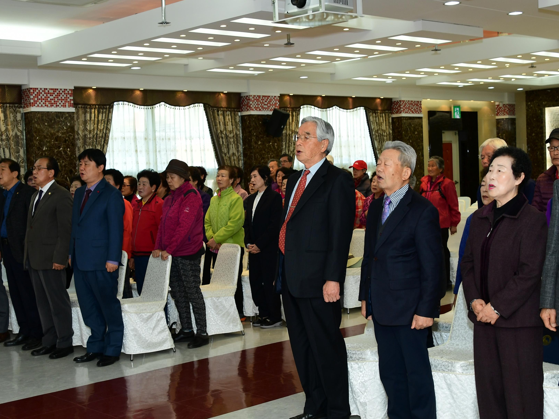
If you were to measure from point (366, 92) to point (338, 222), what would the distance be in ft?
44.9

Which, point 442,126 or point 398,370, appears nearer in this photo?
point 398,370

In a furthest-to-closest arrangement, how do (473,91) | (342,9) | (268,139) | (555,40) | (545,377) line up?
(473,91)
(268,139)
(555,40)
(342,9)
(545,377)

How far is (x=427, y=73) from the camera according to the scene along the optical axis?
1448cm

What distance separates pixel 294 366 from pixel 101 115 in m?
9.00

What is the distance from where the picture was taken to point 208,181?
14.6 m

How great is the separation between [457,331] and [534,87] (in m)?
16.6

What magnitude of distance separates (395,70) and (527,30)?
13.0ft

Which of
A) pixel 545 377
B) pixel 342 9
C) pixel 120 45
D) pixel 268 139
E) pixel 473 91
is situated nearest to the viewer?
pixel 545 377

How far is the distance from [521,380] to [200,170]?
635cm

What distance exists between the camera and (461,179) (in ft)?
66.6

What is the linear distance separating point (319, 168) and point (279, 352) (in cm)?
257

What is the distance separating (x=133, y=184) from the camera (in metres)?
8.07

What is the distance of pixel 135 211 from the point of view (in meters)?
7.05

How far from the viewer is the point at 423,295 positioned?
3507 mm

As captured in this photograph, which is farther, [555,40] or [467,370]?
[555,40]

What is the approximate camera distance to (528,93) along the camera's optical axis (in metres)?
19.8

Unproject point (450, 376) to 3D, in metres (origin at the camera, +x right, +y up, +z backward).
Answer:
(0.98, -0.96, -3.74)

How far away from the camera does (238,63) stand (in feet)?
38.0

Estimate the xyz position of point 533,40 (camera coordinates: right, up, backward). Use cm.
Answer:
(451, 301, -1162)

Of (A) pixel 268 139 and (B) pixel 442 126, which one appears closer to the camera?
(A) pixel 268 139

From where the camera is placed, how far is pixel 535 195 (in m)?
4.66

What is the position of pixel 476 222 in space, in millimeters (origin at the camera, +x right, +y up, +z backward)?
(1036, -67, -3437)
